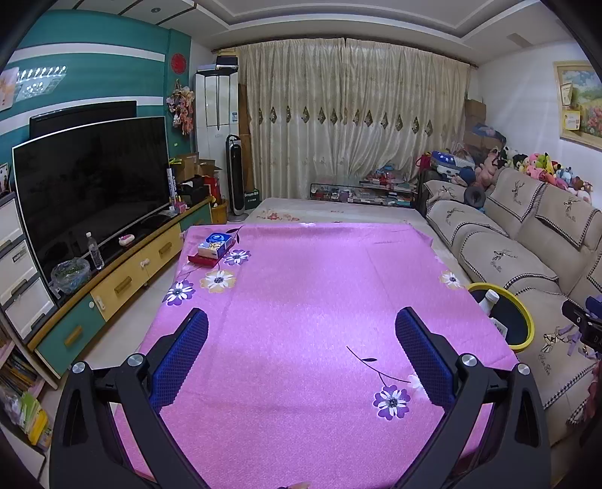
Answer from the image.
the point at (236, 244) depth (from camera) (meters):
0.54
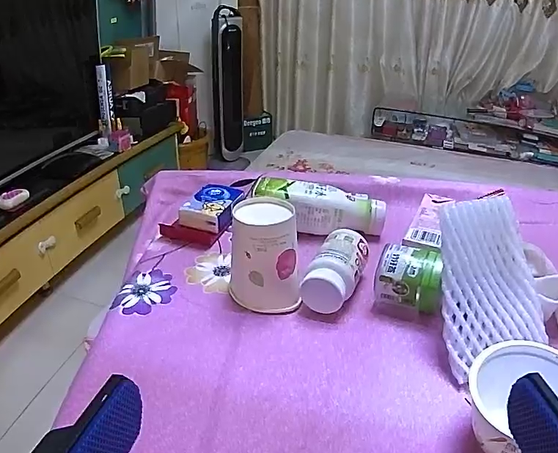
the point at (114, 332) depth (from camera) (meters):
0.36
